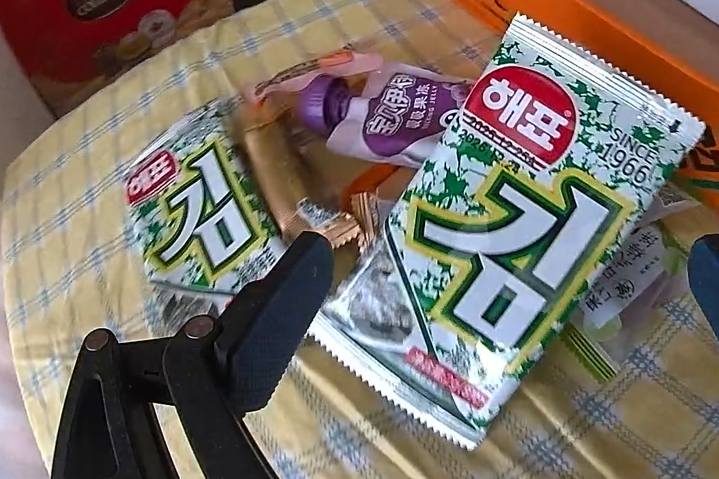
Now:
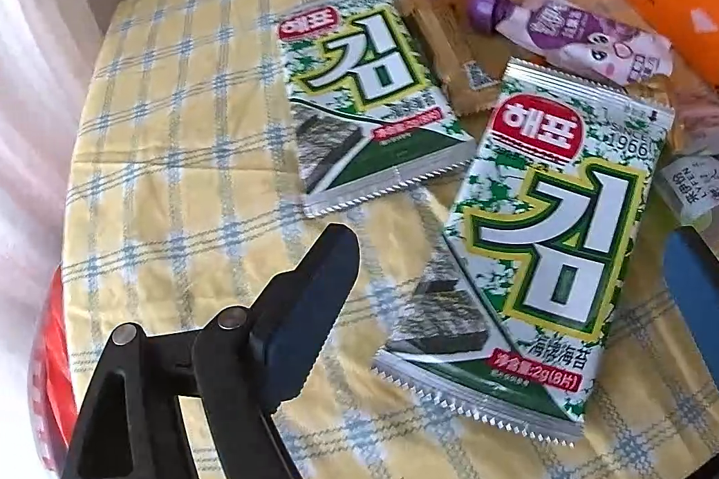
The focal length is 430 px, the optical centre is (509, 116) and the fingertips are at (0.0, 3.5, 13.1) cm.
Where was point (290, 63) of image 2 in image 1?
[141, 235]
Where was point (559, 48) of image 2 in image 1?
[401, 152]
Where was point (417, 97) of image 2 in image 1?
[258, 255]
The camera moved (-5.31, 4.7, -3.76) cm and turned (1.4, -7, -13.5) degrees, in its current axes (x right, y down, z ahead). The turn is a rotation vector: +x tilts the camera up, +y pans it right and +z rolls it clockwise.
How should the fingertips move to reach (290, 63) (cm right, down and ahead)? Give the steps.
Same point in image 1: (141, 235)
Lens distortion: too large to triangulate
Estimated depth ≈ 20.2 cm
Right of the camera ≈ -11.4 cm
Down from the camera ≈ -2.8 cm
Offset = (right, down, depth) - fingertips = (-11.4, -2.8, 20.2) - (0.0, 3.5, 13.1) = (-11.4, -6.3, 7.1) cm
If I closed now, would that point be between the fingertips? no
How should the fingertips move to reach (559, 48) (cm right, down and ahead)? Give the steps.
Same point in image 1: (401, 152)
Lens distortion: small
Corrected for the turn = (401, 152) rotated by (-1.4, 7, 13.5) degrees = (448, 142)
Shift in x = 448 - 559 = -111 px
Pixels from centre = 448 - 509 = -61 px
Depth = (focal length × move right - pixels from centre × move ahead) / shift = (430 × (-5.31) - (-61) × (-3.76)) / (-111) = (-2283.3 - 229.36) / (-111) = -2512.66 / (-111) = 22.6 cm
Right of the camera = (x - centre x) × depth / focal length = (559 - 509) × 22.6 / 430 = 2.6 cm
Down from the camera = (y - centre y) × depth / focal length = (48 - 116) × 22.6 / 430 = -3.6 cm
Offset = (right, down, depth) - fingertips = (2.6, -3.6, 22.6) - (0.0, 3.5, 13.1) = (2.6, -7.1, 9.5) cm
If I closed now, would that point be between the fingertips? no
